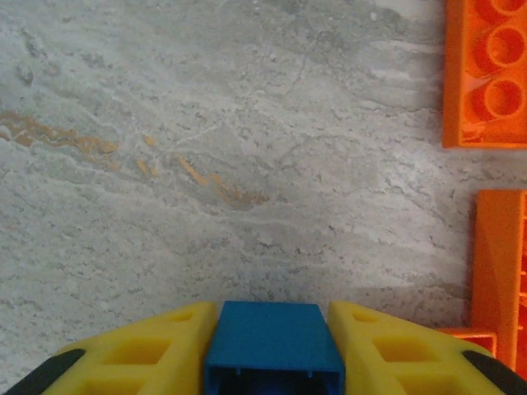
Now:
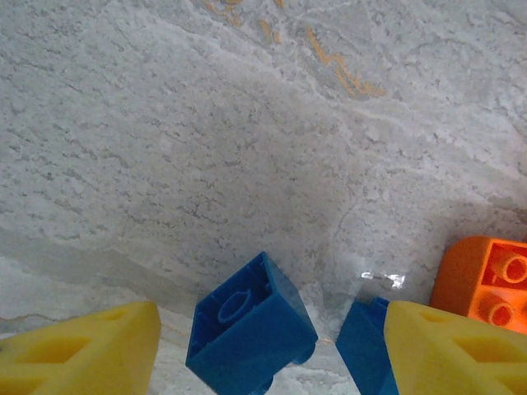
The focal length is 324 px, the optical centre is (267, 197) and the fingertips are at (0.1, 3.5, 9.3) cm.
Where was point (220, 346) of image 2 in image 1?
out of view
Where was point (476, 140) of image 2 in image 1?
[376, 223]
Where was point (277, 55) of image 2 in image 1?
[157, 186]
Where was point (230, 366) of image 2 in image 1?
out of view
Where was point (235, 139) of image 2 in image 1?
[133, 268]
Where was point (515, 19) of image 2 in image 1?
[382, 104]
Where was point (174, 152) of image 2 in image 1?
[81, 289]
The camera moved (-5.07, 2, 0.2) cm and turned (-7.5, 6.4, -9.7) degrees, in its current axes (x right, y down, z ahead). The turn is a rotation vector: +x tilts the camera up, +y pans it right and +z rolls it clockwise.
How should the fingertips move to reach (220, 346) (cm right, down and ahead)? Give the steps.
Match in image 1: out of view, so can't triangulate
Depth: about 8.5 cm
Right of the camera = (x - centre x) * depth / focal length = (220 - 267) * 8.5 / 324 = -1.2 cm
Down from the camera = (y - centre y) * depth / focal length = (346 - 197) * 8.5 / 324 = 3.9 cm
Offset = (right, down, depth) - fingertips = (-1.2, 3.9, 8.5) - (0.1, 3.5, 9.3) = (-1.3, 0.4, -0.8) cm
Between the fingers? yes
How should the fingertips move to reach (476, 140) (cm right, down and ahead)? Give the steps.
Match in image 1: (376, 223)
Lens distortion: small
Without the rotation = (376, 223) rotated by (7.5, -6.4, 9.7) degrees = (335, 195)
Shift in x = 335 - 476 = -141 px
Pixels from centre = 335 - 267 = 68 px
Depth = (focal length * move right - pixels from centre * move ahead) / shift = (324 * (-5.07) - 68 * 0.2) / (-141) = (-1642.68 - 13.6) / (-141) = -1656.28 / (-141) = 11.7 cm
Right of the camera = (x - centre x) * depth / focal length = (476 - 267) * 11.7 / 324 = 7.5 cm
Down from the camera = (y - centre y) * depth / focal length = (140 - 197) * 11.7 / 324 = -2.1 cm
Offset = (right, down, depth) - fingertips = (7.5, -2.1, 11.7) - (0.1, 3.5, 9.3) = (7.4, -5.6, 2.4) cm
Between the fingers? no
